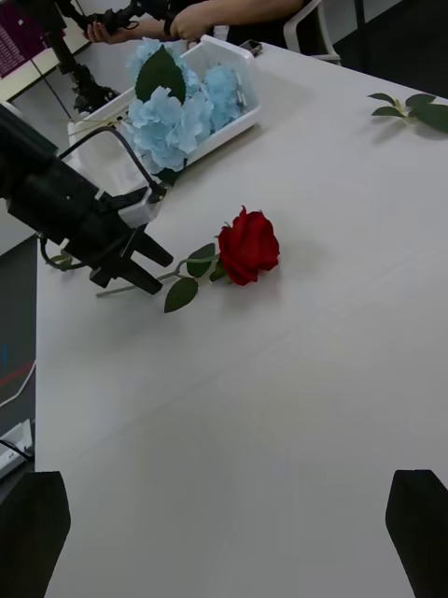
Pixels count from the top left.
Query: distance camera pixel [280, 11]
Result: 44.2 in
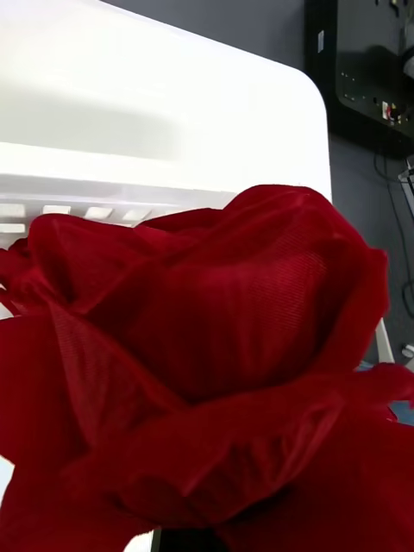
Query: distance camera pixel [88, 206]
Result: 7.8 in
